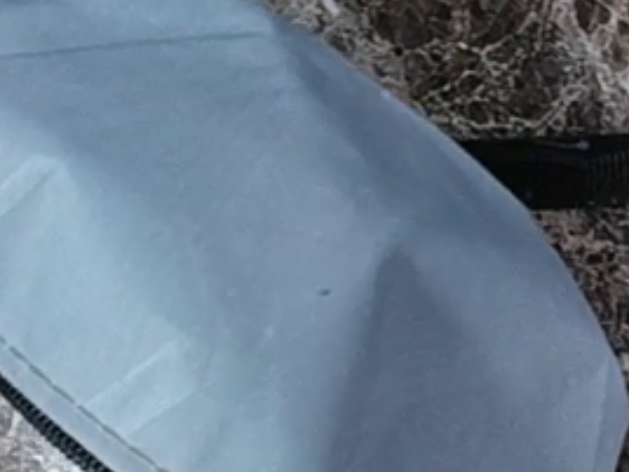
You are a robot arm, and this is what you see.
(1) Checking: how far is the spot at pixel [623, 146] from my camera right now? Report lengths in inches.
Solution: Around 10.1 in.
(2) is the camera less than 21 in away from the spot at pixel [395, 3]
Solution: Yes.
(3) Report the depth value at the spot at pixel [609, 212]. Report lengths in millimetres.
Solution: Around 256 mm.
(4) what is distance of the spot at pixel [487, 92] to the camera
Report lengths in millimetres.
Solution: Around 258 mm.
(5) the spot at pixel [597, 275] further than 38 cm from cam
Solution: No.
